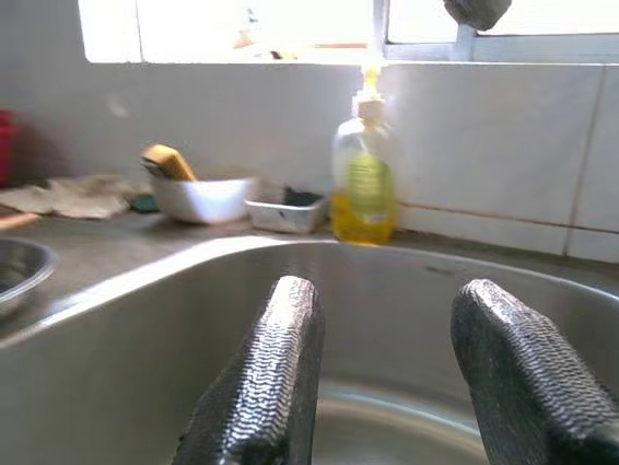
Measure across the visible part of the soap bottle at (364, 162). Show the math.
Real size ≈ 18.7 cm
Edges: (363, 243), (366, 65)
Apparent size = √((366 - 363)² + (243 - 65)²) = 178 px
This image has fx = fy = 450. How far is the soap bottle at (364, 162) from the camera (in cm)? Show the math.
Distance from the camera = focal length × real size / apparent size = 450 × 18.7 / 178 = 47.3 cm
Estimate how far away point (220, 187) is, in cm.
51.0
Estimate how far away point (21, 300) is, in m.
0.297
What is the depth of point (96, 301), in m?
0.339
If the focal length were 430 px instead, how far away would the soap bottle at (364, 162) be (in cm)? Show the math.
Distance from the camera = focal length × real size / apparent size = 430 × 18.7 / 178 = 45.2 cm
